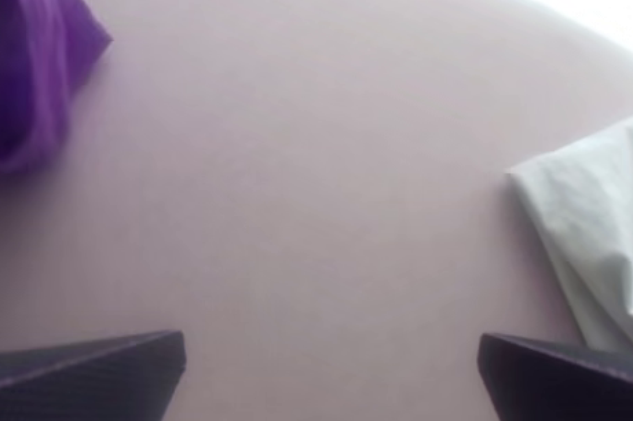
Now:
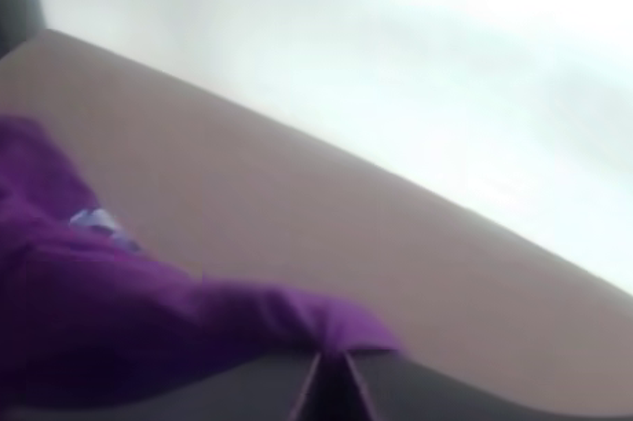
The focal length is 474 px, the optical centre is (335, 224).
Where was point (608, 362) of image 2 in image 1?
[500, 31]
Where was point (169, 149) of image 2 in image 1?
out of view
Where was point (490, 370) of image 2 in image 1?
[393, 30]
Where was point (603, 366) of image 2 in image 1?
[495, 33]
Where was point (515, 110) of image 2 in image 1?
out of view
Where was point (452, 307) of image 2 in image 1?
out of view
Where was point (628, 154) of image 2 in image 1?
out of view
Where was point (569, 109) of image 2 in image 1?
out of view
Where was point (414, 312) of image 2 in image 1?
out of view
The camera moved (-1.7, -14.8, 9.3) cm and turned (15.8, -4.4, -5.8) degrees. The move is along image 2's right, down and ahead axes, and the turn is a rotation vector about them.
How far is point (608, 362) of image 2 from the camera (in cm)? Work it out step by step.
Match in image 1: (500, 31)
Lens distortion: too large to triangulate
Depth ~ 29.5 cm
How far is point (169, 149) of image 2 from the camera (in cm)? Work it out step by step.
Match in image 1: out of view, so can't triangulate
Depth ~ 42.4 cm
